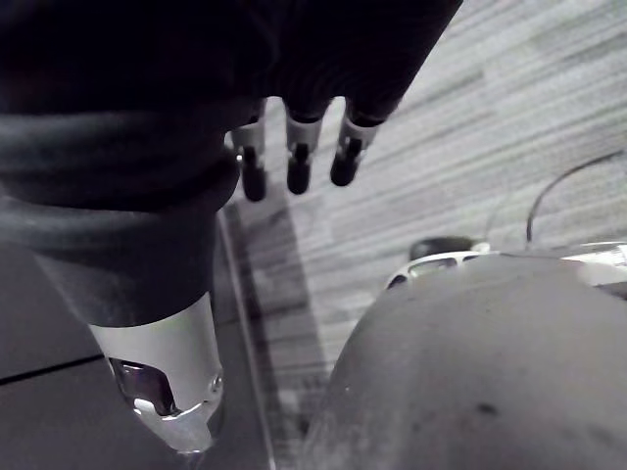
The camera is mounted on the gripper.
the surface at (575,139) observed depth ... 0.474 meters
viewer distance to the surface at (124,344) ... 0.060 meters
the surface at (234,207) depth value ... 0.774 meters
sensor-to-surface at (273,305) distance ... 0.738 meters
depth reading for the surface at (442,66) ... 0.546 meters
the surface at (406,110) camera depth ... 0.577 meters
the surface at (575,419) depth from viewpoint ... 0.075 meters
